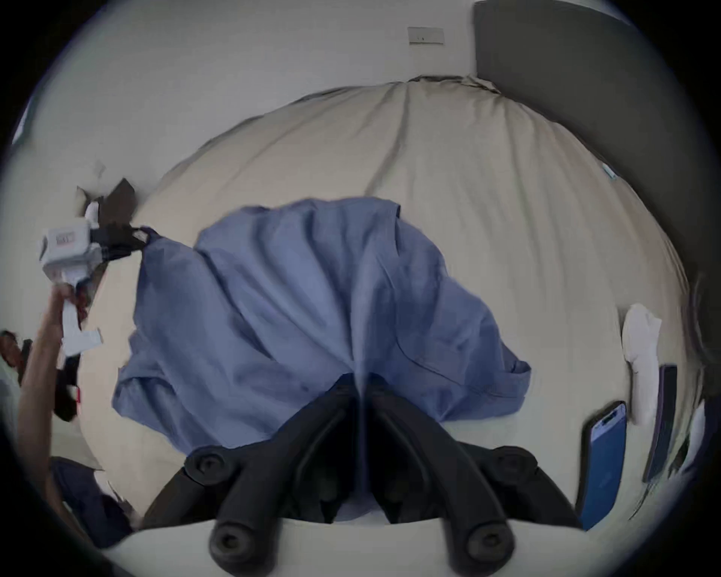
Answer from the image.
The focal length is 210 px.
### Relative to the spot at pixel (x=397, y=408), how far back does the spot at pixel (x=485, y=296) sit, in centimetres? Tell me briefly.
9.5 cm.

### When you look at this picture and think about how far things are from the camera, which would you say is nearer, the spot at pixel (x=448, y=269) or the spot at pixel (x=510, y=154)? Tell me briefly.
Closer: the spot at pixel (x=448, y=269)

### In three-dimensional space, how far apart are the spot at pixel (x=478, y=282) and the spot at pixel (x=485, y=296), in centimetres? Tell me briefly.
About 1.5 cm.

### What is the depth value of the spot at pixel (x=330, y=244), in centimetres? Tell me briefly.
I'd say 20.0 cm.

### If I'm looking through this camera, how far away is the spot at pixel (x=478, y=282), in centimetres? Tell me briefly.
That's 17.8 cm.

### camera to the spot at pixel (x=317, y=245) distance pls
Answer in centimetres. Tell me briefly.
20.0 cm from the camera.

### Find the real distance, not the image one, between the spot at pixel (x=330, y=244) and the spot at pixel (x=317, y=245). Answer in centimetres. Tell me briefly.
They're about 1.2 cm apart.

